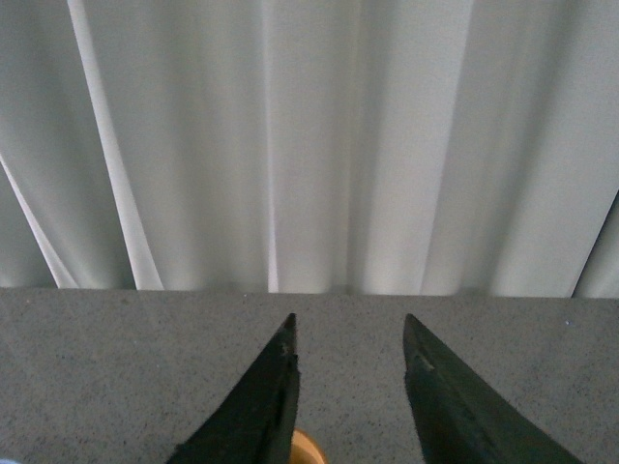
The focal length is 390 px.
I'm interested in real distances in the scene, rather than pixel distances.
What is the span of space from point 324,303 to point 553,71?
39.5cm

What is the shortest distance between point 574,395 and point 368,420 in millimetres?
237

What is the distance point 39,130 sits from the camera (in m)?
0.447

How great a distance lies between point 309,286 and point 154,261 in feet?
0.738

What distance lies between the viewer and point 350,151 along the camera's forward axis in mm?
469

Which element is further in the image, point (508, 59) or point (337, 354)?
point (337, 354)

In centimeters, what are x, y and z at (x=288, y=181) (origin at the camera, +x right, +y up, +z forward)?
(-2.6, 6.8, 47.0)

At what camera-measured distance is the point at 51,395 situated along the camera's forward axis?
430mm

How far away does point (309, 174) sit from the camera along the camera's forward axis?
0.468m

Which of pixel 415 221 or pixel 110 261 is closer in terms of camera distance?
pixel 415 221

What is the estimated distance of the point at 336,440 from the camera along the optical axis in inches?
15.17

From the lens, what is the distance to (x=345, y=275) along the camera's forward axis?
579 millimetres

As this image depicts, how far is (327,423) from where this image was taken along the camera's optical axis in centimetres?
40.0

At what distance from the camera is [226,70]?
42.7cm

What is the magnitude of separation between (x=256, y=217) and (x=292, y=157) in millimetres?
116

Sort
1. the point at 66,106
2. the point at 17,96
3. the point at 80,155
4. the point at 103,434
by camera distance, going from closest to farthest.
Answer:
the point at 103,434
the point at 17,96
the point at 66,106
the point at 80,155

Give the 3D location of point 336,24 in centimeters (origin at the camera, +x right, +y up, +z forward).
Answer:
(2.6, 21.4, 38.5)
